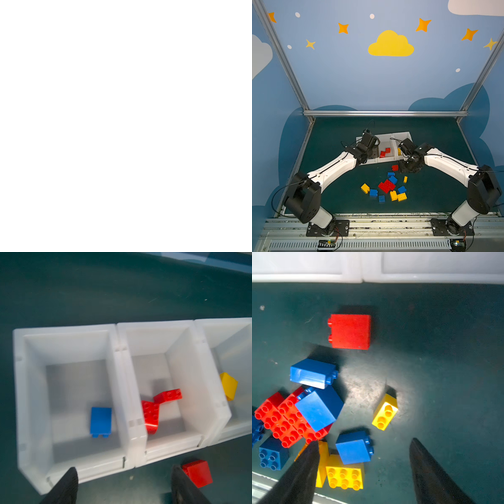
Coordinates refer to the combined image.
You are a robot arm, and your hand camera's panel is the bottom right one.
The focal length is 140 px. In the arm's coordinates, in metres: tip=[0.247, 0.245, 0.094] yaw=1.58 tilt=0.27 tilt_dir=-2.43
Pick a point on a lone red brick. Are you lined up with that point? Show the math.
Lone red brick: pixel (350, 331)
Spot straight below the gripper: (371, 392)
Gap right in the image ≈ -0.020 m
Gap up in the image ≈ 0.068 m
Image right, in the arm's axes = (cos(yaw), sin(yaw)) = (cos(1.58), sin(1.58)) = (-0.009, 1.000)
Image up, in the arm's axes = (-sin(yaw), cos(yaw)) = (-1.000, -0.009)
Move = gap right × image right + gap up × image up = -0.020 × (-0.009, 1.000) + 0.068 × (-1.000, -0.009) = (-0.068, -0.021) m
Goal = tip + move = (0.247, 0.245) + (-0.068, -0.021) = (0.179, 0.224) m
Distance to move = √((-0.068)² + (-0.021)²) = 0.071 m
Lined up (within 0.02 m)? 0.071 ≥ 0.02, so no
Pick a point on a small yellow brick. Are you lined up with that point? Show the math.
Small yellow brick: pixel (385, 412)
Spot straight below the gripper: (371, 392)
Gap right in the image ≈ 0.017 m
Gap up in the image ≈ -0.010 m
Image right, in the arm's axes = (cos(yaw), sin(yaw)) = (cos(1.58), sin(1.58)) = (-0.009, 1.000)
Image up, in the arm's axes = (-sin(yaw), cos(yaw)) = (-1.000, -0.009)
Move = gap right × image right + gap up × image up = 0.017 × (-0.009, 1.000) + (-0.010) × (-1.000, -0.009) = (0.010, 0.017) m
Goal = tip + move = (0.247, 0.245) + (0.010, 0.017) = (0.257, 0.262) m
Distance to move = √(0.010² + 0.017²) = 0.01972 m
Lined up (within 0.02 m)? 0.01972 < 0.02, so yes
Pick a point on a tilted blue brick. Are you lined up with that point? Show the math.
Tilted blue brick: pixel (317, 410)
Spot straight below the gripper: (371, 392)
Gap right in the image ≈ -0.054 m
Gap up in the image ≈ -0.009 m
Image right, in the arm's axes = (cos(yaw), sin(yaw)) = (cos(1.58), sin(1.58)) = (-0.009, 1.000)
Image up, in the arm's axes = (-sin(yaw), cos(yaw)) = (-1.000, -0.009)
Move = gap right × image right + gap up × image up = -0.054 × (-0.009, 1.000) + (-0.009) × (-1.000, -0.009) = (0.009, -0.054) m
Goal = tip + move = (0.247, 0.245) + (0.009, -0.054) = (0.256, 0.191) m
Distance to move = √(0.009² + (-0.054)²) = 0.055 m
Lined up (within 0.02 m)? 0.055 ≥ 0.02, so no
